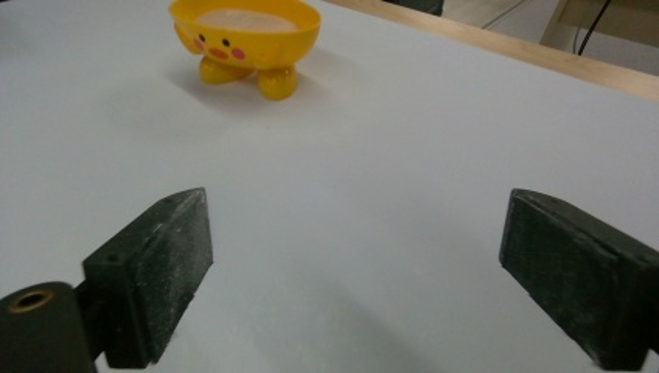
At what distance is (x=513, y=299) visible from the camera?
0.507ft

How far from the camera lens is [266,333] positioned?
0.482 ft

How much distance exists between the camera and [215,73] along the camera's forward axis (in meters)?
0.281

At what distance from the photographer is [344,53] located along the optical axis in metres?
0.320

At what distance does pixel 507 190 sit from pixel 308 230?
0.393 feet

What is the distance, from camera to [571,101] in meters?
0.258

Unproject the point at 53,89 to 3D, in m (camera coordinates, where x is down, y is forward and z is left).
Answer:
(-0.084, 0.292, 0.240)

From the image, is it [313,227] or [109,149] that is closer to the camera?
[313,227]

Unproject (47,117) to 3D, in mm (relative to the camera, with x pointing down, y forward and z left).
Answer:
(-54, 262, 220)

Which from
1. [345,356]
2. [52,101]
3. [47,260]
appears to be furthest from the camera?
[52,101]

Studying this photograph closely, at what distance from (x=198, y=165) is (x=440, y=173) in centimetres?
15.5

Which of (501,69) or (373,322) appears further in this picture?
(501,69)

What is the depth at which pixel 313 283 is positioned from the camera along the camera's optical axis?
0.532 feet

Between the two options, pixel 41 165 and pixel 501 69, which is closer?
pixel 41 165

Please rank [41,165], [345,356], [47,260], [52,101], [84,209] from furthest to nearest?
[52,101]
[41,165]
[84,209]
[47,260]
[345,356]

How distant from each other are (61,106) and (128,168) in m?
0.114

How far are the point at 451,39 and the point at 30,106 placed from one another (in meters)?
0.379

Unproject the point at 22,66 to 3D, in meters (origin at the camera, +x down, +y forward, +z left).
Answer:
(-0.116, 0.325, 0.297)

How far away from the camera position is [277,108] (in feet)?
0.859

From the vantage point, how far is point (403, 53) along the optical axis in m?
0.317

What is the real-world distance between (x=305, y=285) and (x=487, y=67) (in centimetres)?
25.2

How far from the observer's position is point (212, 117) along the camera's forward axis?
0.256m

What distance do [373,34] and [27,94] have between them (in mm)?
319
